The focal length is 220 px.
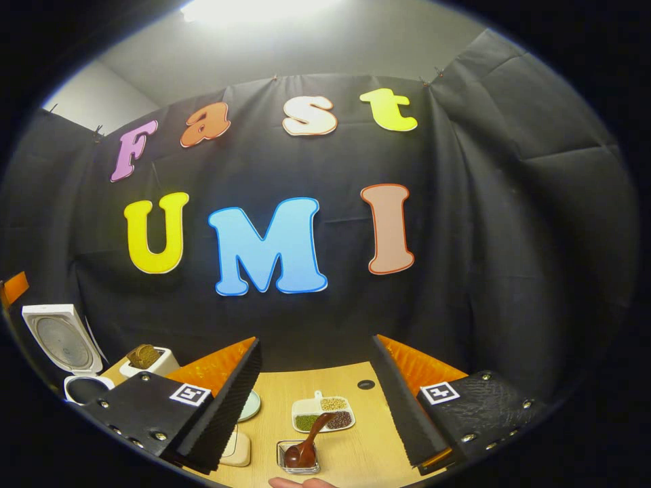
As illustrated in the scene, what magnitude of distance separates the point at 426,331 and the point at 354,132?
2.618 feet

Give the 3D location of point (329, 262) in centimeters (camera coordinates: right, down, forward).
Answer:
(1.1, 5.9, 60.3)

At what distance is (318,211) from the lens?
60.5cm

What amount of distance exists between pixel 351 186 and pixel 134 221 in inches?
30.38

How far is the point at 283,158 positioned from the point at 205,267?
44.8cm

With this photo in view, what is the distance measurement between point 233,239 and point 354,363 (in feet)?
1.972

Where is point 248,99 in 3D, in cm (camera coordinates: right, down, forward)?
(-28.8, -64.1, 62.0)

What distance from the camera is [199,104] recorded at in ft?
1.956

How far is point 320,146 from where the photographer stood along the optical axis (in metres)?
0.622

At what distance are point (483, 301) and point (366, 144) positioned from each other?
685 mm

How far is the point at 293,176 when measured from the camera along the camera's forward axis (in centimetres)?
60.9

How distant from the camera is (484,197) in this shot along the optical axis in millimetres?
539

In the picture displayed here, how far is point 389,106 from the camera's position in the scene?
2.150 feet

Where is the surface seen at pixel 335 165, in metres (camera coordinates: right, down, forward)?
(0.032, -0.273, 0.620)

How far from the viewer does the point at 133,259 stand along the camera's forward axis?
0.546 metres

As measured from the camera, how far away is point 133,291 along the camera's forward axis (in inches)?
21.38

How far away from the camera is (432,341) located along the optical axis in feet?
2.029

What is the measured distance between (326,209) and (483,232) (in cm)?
49.9
